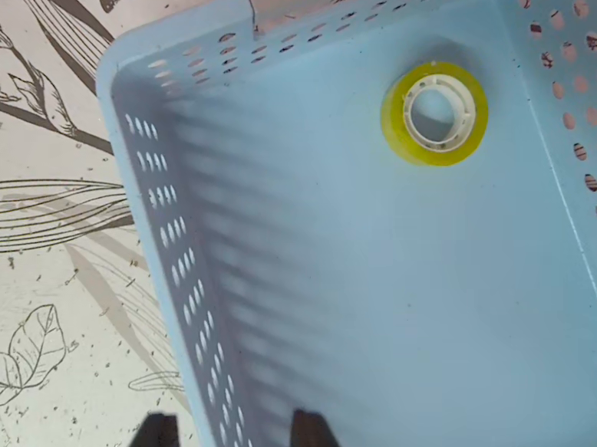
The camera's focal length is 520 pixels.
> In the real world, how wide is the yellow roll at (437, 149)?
approx. 0.052 m
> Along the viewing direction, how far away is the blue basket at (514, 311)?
approx. 0.270 m
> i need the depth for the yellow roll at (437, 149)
approx. 0.258 m
